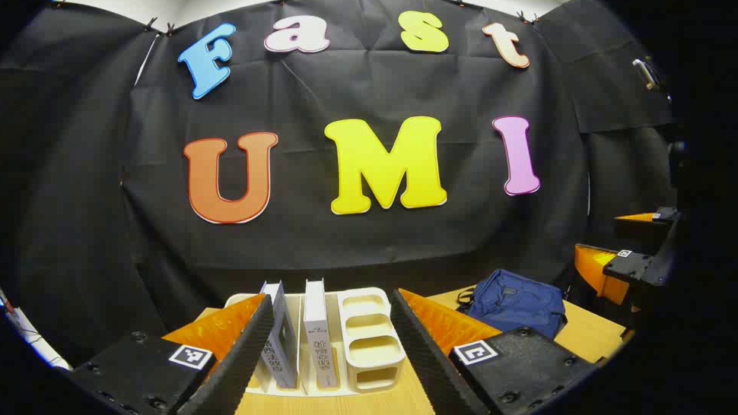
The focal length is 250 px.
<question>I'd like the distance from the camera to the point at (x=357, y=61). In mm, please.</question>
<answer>598</answer>
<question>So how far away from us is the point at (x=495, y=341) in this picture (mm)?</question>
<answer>71</answer>
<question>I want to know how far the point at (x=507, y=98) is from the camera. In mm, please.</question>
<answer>659</answer>
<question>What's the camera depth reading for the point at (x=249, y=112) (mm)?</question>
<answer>558</answer>
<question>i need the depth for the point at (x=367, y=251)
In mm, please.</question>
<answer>651</answer>
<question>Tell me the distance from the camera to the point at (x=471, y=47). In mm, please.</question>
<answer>632</answer>
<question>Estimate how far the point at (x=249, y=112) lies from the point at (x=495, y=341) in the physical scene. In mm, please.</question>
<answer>707</answer>
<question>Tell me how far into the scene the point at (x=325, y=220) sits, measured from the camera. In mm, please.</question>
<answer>624</answer>
